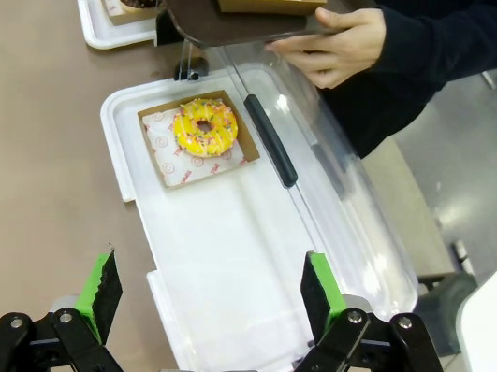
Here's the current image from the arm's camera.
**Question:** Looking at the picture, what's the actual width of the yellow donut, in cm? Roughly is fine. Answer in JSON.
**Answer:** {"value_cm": 9}

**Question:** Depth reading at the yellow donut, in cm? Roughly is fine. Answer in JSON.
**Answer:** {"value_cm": 48}

